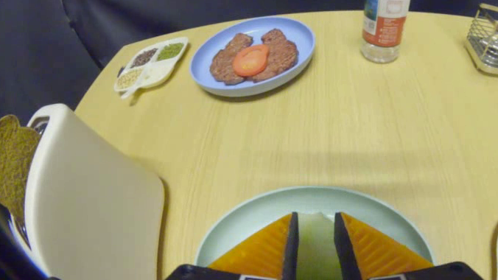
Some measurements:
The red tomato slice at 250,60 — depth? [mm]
344 mm
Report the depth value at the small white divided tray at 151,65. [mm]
435 mm
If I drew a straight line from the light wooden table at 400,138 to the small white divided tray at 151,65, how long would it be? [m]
0.462 m
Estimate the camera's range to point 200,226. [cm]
24.0 cm
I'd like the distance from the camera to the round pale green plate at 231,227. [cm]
21.0 cm
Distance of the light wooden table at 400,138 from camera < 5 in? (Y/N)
N
